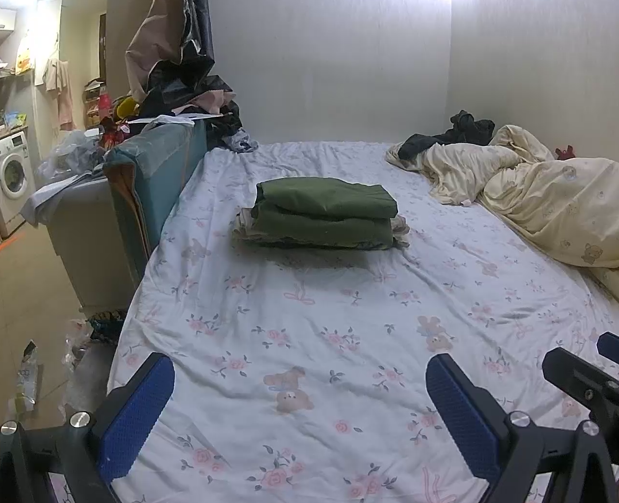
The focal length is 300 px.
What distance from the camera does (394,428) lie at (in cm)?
27.5

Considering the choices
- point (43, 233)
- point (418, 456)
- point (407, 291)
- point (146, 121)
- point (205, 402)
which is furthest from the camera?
point (43, 233)

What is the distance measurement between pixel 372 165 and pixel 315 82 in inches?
27.80

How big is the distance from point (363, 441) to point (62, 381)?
3.313 ft

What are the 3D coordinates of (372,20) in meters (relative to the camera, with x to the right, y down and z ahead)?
(0.389, -1.388, 1.363)

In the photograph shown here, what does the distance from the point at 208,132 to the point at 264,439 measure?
1.345m

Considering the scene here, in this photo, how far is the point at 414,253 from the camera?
1.991ft

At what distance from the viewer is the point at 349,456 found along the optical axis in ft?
0.806

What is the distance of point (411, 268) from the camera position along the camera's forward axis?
56.2 cm

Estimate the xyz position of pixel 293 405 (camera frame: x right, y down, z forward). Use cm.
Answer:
(-1.7, 17.0, 29.8)

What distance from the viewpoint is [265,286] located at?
0.484 metres

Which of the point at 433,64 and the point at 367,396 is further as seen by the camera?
the point at 433,64

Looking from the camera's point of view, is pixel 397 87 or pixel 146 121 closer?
pixel 146 121

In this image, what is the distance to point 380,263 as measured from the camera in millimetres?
575

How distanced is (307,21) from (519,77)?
1177 mm

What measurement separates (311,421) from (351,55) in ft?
5.921

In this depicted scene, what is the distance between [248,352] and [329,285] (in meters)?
0.197

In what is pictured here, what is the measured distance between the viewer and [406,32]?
55.87 inches

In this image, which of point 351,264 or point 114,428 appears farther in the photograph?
point 351,264

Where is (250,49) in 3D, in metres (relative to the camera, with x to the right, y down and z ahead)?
(-0.311, -1.126, 1.357)

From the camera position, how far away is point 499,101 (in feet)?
4.032

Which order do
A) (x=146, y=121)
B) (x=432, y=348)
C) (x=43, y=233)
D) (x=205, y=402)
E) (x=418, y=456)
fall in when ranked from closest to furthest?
(x=418, y=456) → (x=205, y=402) → (x=432, y=348) → (x=146, y=121) → (x=43, y=233)

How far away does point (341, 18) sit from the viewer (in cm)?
133.5
